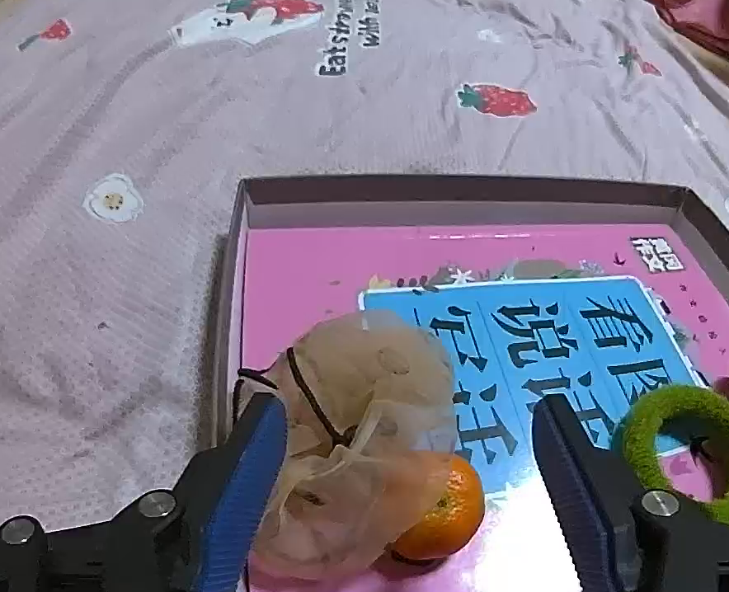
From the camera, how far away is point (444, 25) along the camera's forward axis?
498mm

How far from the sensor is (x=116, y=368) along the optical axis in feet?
0.70

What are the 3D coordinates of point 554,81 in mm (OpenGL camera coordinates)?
(188, 216, -454)

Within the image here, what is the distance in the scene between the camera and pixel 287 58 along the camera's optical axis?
1.336 feet

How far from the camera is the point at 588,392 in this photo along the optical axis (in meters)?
0.22

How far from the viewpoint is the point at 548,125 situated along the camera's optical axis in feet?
1.29

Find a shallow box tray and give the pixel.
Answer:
[712, 222]

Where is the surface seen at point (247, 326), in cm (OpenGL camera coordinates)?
(-5.5, -1.4, -23.4)

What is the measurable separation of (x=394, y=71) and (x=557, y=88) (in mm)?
165

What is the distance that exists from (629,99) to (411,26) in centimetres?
24.4

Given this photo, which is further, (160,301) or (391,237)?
(391,237)

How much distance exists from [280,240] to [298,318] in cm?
5.5

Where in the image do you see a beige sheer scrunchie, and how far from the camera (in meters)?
(357, 415), 0.151 meters

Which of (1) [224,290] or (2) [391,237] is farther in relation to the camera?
(2) [391,237]

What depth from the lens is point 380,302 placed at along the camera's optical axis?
25.1 centimetres

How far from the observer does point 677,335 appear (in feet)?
0.81

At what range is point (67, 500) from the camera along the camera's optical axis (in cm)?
17.1

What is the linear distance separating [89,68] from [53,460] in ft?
1.10

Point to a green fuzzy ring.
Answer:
[691,453]

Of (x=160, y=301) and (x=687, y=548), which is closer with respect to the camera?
(x=687, y=548)
